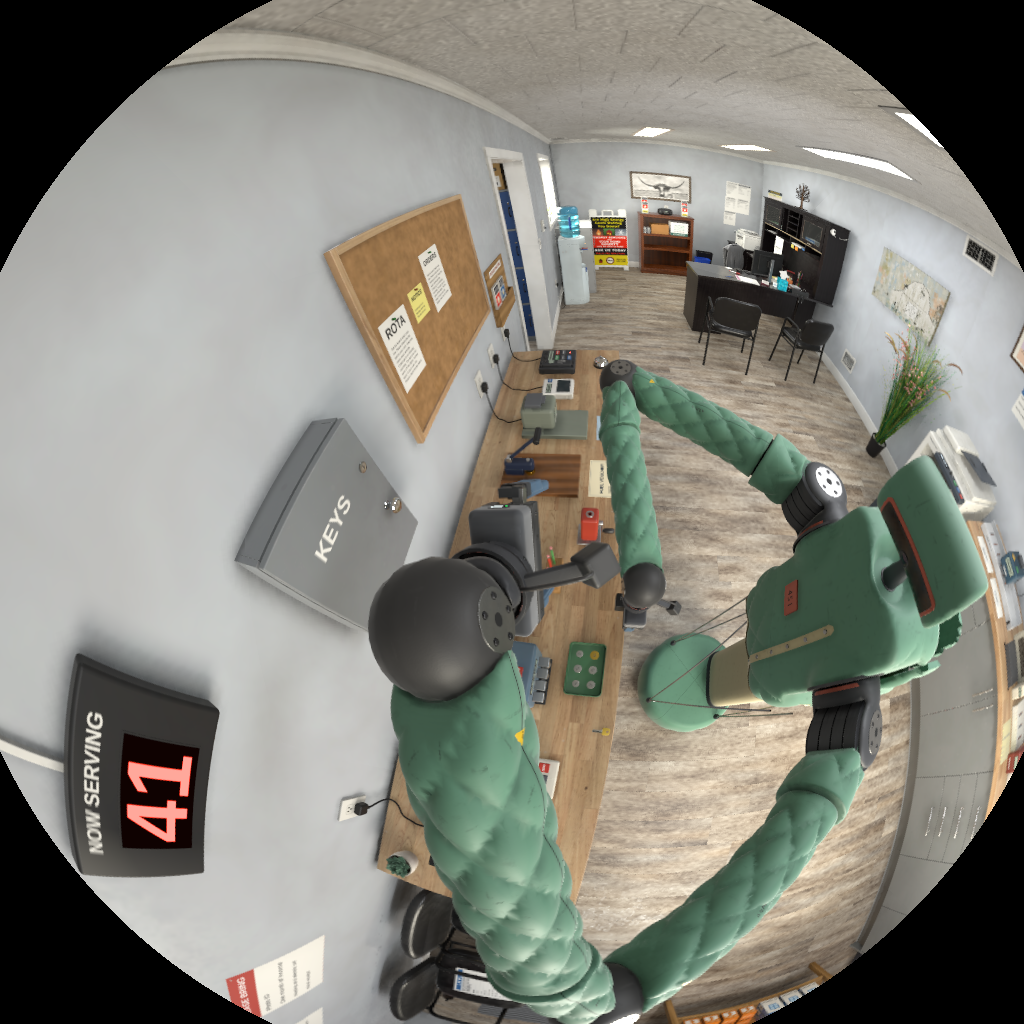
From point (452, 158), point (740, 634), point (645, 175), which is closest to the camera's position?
point (452, 158)

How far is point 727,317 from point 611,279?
293.4 cm

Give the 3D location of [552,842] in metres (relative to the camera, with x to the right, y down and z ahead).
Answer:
(0.025, 0.203, 0.138)

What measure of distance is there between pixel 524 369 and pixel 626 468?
1302 mm

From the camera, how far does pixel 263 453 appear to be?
0.458 m

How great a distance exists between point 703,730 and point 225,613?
2043mm

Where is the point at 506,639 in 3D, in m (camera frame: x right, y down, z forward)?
(-0.003, 0.070, 0.177)

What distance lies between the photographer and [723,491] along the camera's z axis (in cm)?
212.8

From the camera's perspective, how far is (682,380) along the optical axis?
2.839 metres

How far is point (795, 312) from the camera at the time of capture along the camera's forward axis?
2819 millimetres

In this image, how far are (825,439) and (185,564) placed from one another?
393.4 centimetres

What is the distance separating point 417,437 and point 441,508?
297 mm

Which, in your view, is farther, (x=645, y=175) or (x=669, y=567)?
(x=645, y=175)

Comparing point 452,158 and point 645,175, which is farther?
point 645,175

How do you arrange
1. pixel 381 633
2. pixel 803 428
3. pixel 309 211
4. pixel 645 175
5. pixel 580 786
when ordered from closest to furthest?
pixel 381 633 < pixel 309 211 < pixel 580 786 < pixel 803 428 < pixel 645 175

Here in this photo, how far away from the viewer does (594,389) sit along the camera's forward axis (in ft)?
5.114

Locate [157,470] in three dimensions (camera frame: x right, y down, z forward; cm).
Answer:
(-46.5, -5.4, 27.0)

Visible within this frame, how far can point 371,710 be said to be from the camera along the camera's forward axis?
0.753m

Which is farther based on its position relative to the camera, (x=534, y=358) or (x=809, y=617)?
(x=534, y=358)

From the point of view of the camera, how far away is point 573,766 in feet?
2.463

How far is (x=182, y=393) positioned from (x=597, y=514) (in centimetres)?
104.3

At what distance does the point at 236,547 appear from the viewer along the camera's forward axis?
1.356ft

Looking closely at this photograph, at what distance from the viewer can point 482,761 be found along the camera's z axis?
0.442 ft
